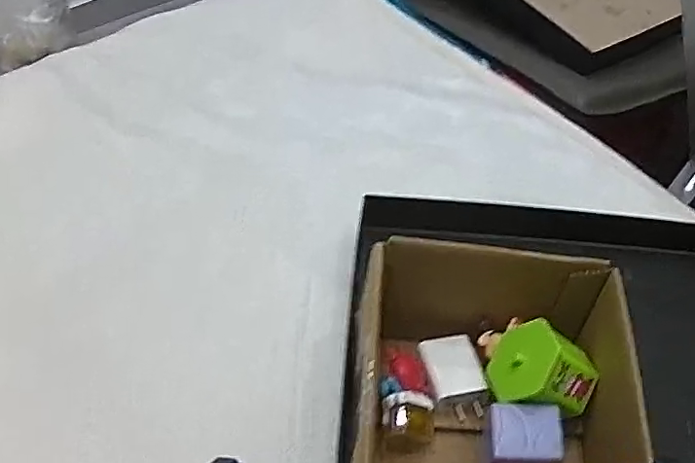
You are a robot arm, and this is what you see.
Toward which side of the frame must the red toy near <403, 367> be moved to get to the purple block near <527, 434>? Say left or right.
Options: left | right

right

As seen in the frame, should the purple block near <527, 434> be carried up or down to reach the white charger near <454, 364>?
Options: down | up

up

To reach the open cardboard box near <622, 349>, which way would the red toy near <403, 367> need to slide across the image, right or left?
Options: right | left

right

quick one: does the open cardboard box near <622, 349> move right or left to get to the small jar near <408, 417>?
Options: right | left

left

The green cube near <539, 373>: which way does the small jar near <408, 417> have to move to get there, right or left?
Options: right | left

right

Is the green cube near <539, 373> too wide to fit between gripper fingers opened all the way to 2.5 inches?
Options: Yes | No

No

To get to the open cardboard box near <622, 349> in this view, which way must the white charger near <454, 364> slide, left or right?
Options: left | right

right

